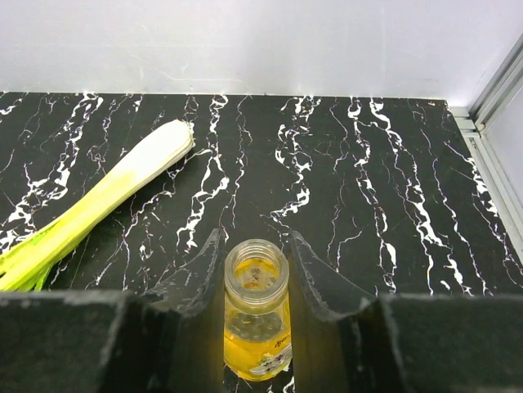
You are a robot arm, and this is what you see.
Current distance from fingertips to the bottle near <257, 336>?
Approx. 1.8 in
